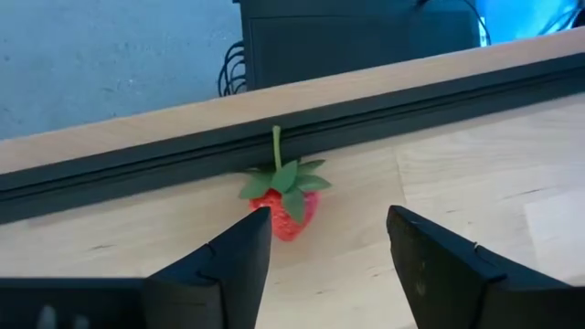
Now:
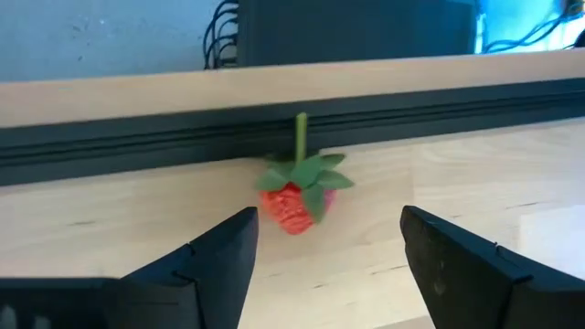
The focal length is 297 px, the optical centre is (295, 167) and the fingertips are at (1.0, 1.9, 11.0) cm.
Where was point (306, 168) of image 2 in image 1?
[284, 174]
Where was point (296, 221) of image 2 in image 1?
[283, 226]
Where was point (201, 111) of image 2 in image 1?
[189, 135]
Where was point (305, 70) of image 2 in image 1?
[285, 89]
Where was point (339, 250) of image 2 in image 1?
[337, 254]
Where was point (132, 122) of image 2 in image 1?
[130, 150]
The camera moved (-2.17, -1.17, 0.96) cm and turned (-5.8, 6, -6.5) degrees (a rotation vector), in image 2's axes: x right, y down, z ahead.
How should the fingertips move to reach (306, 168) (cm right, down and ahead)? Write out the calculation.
Match in image 1: (284, 174)
Lens distortion: small
Corrected for the turn = (284, 174) rotated by (5.8, -6, 6.5) degrees = (254, 141)
Disparity in x = 254 − 306 = -52 px
Pixels from centre = 254 − 295 = -41 px
Depth = (focal length × move right − pixels from centre × move ahead) ÷ disparity = (297 × (-2.17) − (-41) × 0.96) ÷ (-52) = (-644.49 − (-39.36)) ÷ (-52) = -605.13 ÷ (-52) = 11.6 cm
Right of the camera = (x − centre x) × depth ÷ focal length = (306 − 295) × 11.6 ÷ 297 = 0.4 cm
Down from the camera = (y − centre y) × depth ÷ focal length = (168 − 167) × 11.6 ÷ 297 = 0.0 cm
Offset = (right, down, depth) − fingertips = (0.4, 0.0, 11.6) − (1.0, 1.9, 11.0) = (-0.6, -1.9, 0.6) cm
Would closing now pinch that exact spot? maybe
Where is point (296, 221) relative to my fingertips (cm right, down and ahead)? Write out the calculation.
Match in image 1: (283, 226)
Lens distortion: small
Corrected for the turn = (283, 226) rotated by (5.8, -6, 6.5) degrees = (247, 192)
Disparity in x = 247 − 296 = -49 px
Pixels from centre = 247 − 295 = -48 px
Depth = (focal length × move right − pixels from centre × move ahead) ÷ disparity = (297 × (-2.17) − (-48) × 0.96) ÷ (-49) = (-644.49 − (-46.08)) ÷ (-49) = -598.41 ÷ (-49) = 12.2 cm
Right of the camera = (x − centre x) × depth ÷ focal length = (296 − 295) × 12.2 ÷ 297 = 0.0 cm
Down from the camera = (y − centre y) × depth ÷ focal length = (221 − 167) × 12.2 ÷ 297 = 2.2 cm
Offset = (right, down, depth) − fingertips = (0.0, 2.2, 12.2) − (1.0, 1.9, 11.0) = (-1.0, 0.3, 1.2) cm
Would closing now pinch that exact spot? maybe
